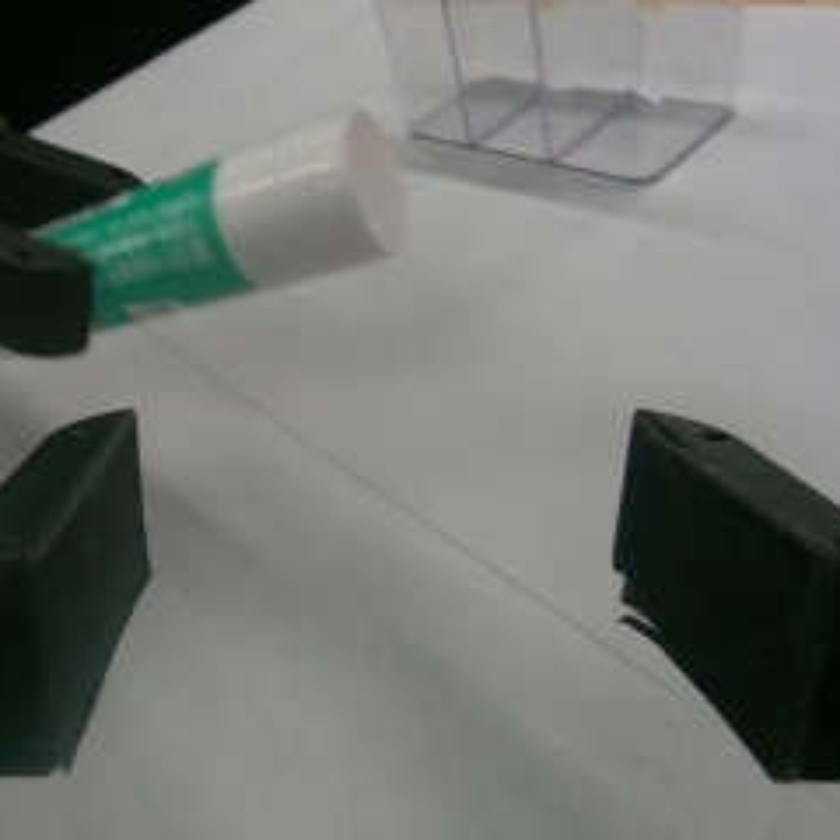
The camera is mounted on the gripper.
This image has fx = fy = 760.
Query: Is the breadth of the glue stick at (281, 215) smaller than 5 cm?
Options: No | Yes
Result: Yes
